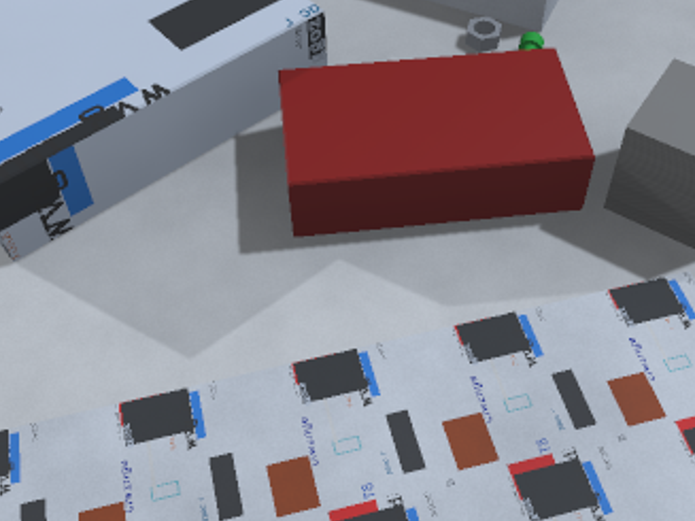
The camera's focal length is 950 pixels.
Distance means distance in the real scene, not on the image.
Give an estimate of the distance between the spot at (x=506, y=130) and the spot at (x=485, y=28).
86 millimeters.
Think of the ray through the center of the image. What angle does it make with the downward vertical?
37°.
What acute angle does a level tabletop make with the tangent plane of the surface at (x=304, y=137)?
0°.
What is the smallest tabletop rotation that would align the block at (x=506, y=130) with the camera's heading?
86°.
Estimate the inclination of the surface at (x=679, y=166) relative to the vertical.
0°.
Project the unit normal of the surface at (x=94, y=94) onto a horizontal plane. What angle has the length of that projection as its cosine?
90°.
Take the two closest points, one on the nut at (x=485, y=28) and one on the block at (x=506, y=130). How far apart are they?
31 millimeters.
